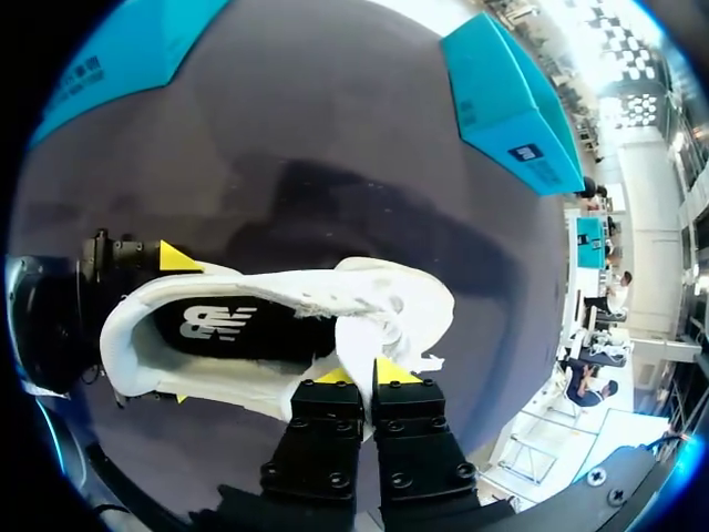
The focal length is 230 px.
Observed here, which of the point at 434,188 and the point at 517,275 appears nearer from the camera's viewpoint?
the point at 434,188

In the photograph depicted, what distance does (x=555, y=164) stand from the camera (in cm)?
30.1

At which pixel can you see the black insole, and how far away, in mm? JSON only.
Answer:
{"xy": [223, 324], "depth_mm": 141}

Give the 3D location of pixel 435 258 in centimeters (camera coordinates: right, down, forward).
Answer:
(8.2, -1.7, 28.3)

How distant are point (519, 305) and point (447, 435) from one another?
0.45 metres

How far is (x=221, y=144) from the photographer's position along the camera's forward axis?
158 mm

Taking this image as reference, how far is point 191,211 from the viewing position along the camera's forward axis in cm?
15.2

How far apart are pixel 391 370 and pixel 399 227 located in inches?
7.17

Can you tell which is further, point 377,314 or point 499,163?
point 499,163

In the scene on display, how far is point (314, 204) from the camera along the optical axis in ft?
0.68

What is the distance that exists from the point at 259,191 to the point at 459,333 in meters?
0.31

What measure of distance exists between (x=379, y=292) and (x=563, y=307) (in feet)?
2.84

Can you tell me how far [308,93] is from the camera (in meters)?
0.19

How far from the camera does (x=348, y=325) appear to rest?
12.3 centimetres

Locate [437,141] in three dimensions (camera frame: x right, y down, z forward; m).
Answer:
(0.094, -0.184, 0.280)

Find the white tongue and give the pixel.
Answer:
[357, 349]

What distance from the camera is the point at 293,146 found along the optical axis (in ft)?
0.63

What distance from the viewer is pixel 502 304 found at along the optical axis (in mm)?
373
